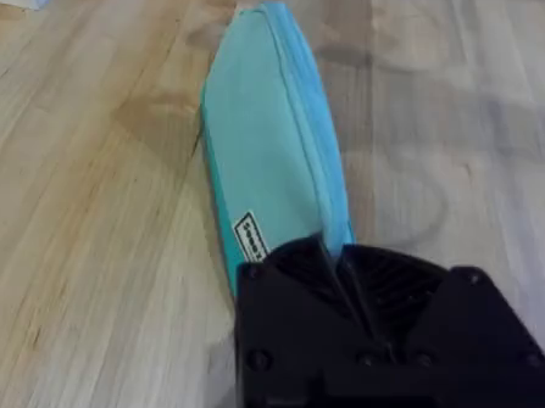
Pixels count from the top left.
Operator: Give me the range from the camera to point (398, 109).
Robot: 38.6 centimetres
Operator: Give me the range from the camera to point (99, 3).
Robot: 42.0 centimetres
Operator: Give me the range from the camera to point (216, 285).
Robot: 27.2 centimetres
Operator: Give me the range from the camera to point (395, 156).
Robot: 35.4 centimetres
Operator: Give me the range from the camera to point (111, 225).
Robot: 28.5 centimetres
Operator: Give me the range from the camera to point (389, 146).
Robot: 36.0 centimetres
